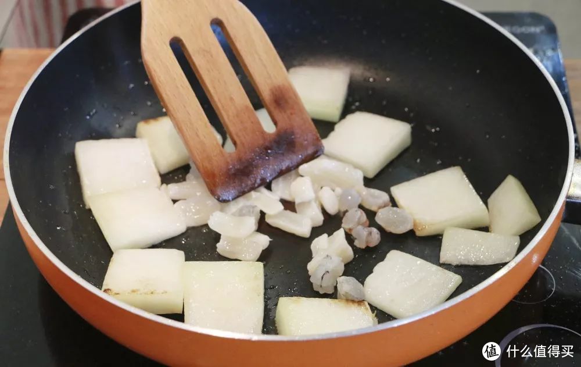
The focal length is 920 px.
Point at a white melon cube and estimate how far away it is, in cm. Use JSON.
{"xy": [441, 202], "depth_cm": 42.5}
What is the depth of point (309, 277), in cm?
40.3
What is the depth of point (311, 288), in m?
0.40
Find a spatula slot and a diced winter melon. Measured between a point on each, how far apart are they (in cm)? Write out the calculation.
Spatula slot: pixel (237, 64), depth ≈ 49.7 cm
Diced winter melon: pixel (321, 316), depth ≈ 37.1 cm
Difference in the image plane ≈ 12.5 cm
Depth difference = 49.7 − 37.1 = 12.6 cm
Straight-line distance = √(difference in the image plane² + depth difference²) = √(12.5² + 12.6²) = 17.7 cm
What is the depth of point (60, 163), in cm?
43.6
